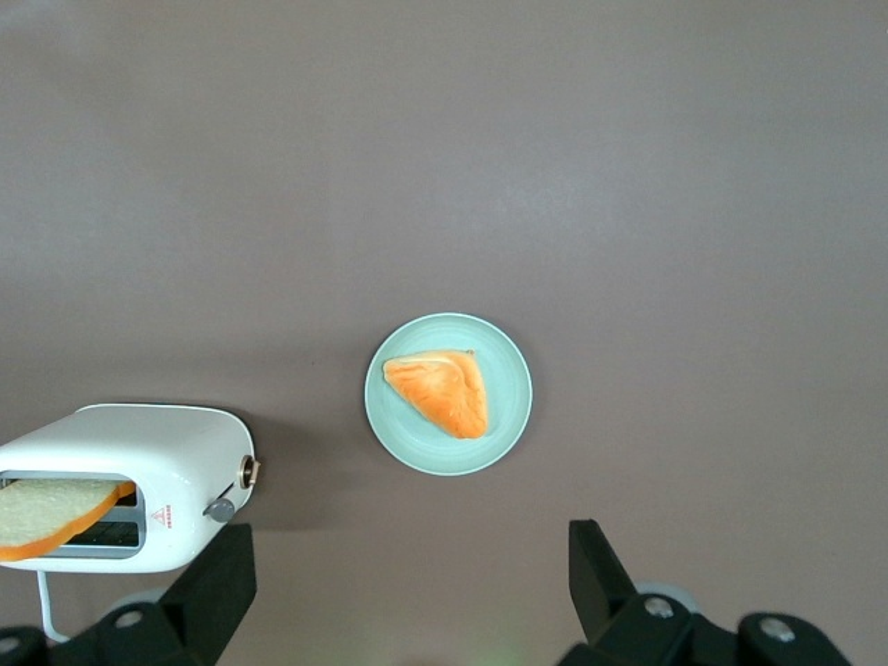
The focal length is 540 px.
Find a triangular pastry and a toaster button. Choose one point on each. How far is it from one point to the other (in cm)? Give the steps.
Triangular pastry: pixel (440, 393), depth ≈ 61.7 cm
Toaster button: pixel (219, 509), depth ≈ 52.8 cm
Gap in the image plane ≈ 24.2 cm
Depth gap = 61.7 − 52.8 = 8.9 cm
Straight-line distance = √(gap in the image plane² + depth gap²) = √(24.2² + 8.9²) = 25.8 cm
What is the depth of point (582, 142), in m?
0.623
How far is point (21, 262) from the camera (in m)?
0.637
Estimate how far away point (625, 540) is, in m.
0.691
